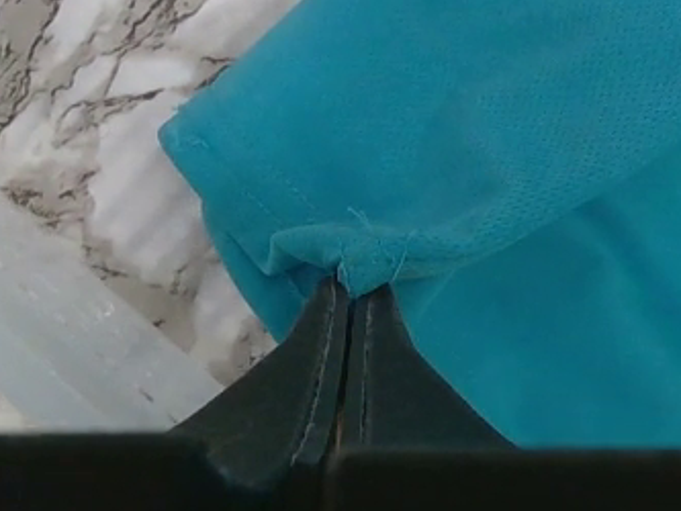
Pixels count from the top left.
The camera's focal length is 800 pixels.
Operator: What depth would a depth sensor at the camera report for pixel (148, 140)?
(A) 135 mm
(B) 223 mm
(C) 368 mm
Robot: B
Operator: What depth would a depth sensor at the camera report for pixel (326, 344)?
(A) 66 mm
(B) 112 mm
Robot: B
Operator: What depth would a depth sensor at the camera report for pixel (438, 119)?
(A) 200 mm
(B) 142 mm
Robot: A
